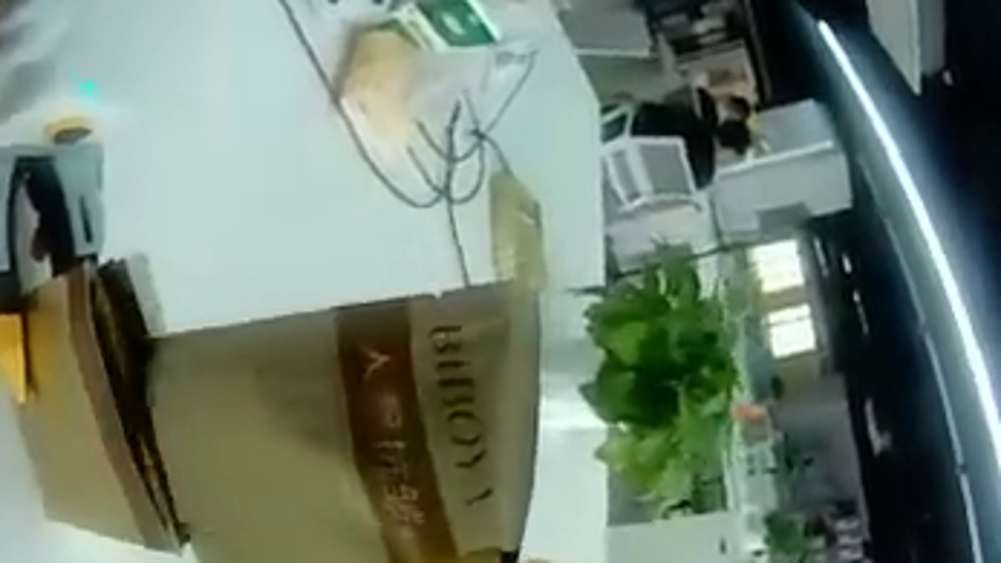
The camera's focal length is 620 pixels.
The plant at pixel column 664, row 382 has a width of 20.5 centimetres.
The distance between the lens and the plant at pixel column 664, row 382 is 80.3 centimetres.
